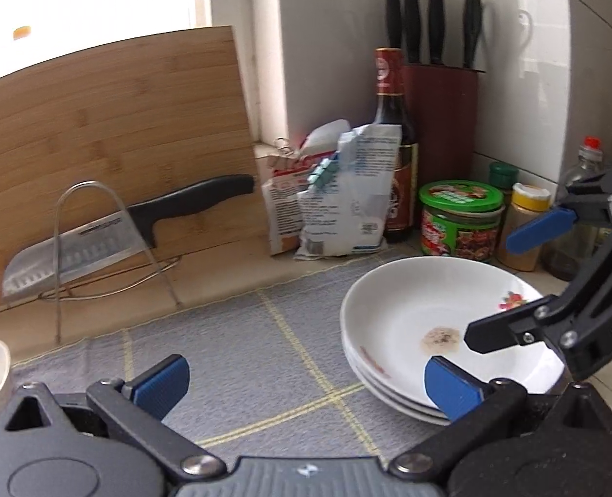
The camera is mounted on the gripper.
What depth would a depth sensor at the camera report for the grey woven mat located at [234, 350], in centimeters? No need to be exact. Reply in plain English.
The camera's distance to the grey woven mat located at [234, 350] comes out to 30 centimetres.
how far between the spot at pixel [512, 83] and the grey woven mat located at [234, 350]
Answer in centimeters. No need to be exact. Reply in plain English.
Between the spot at pixel [512, 83] and the grey woven mat located at [234, 350], the distance is 46 centimetres.
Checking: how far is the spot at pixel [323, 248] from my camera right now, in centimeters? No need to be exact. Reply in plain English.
The z-distance from the camera to the spot at pixel [323, 248] is 42 centimetres.
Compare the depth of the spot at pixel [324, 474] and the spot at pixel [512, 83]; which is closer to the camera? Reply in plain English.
When the spot at pixel [324, 474] and the spot at pixel [512, 83] are compared by distance to the camera, the closer is the spot at pixel [324, 474].
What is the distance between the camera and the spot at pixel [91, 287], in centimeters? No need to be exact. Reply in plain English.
Seen from the camera, the spot at pixel [91, 287] lies at a depth of 40 centimetres.
